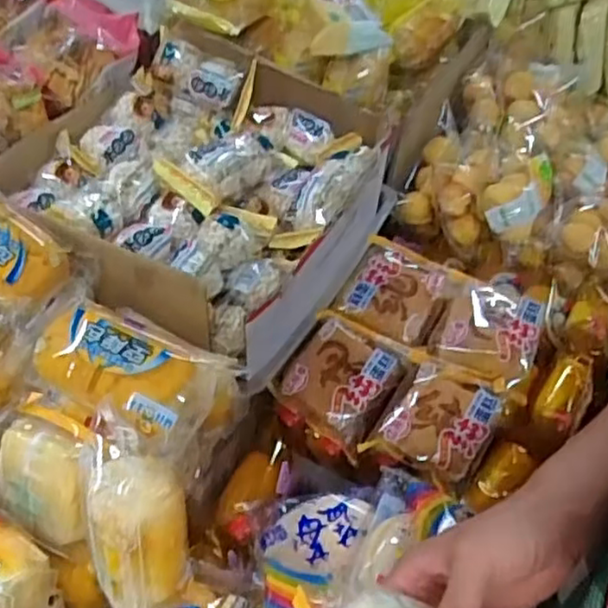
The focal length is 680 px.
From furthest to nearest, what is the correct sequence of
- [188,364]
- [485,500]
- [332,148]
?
[332,148] → [485,500] → [188,364]

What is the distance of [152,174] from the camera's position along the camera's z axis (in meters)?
0.592

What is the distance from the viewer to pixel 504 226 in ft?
2.244

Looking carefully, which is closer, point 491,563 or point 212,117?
point 491,563

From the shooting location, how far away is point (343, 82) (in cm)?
66.6

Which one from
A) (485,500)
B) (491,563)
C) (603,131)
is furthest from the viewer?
(603,131)

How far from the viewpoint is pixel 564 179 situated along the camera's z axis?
0.745 m

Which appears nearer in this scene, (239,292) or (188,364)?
(188,364)

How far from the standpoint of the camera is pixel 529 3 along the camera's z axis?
79.9 cm

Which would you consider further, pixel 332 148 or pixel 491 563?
pixel 332 148

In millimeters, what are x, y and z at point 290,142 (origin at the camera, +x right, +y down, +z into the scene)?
(-12, -154, 657)

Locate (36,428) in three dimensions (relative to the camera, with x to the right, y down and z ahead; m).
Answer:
(-0.172, 0.081, 0.442)

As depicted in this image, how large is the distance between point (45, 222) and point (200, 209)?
0.420 feet

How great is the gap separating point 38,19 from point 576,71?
0.600 meters

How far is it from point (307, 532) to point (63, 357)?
21.0 cm

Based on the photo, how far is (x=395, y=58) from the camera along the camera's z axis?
2.391ft

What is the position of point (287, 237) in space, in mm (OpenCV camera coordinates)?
(-14, -58, 602)

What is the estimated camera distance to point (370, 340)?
591 mm

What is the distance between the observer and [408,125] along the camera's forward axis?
684 millimetres

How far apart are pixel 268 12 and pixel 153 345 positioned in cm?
44.5

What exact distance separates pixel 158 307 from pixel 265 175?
0.631 ft

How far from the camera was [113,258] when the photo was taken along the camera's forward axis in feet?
1.679

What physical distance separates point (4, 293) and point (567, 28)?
2.339ft
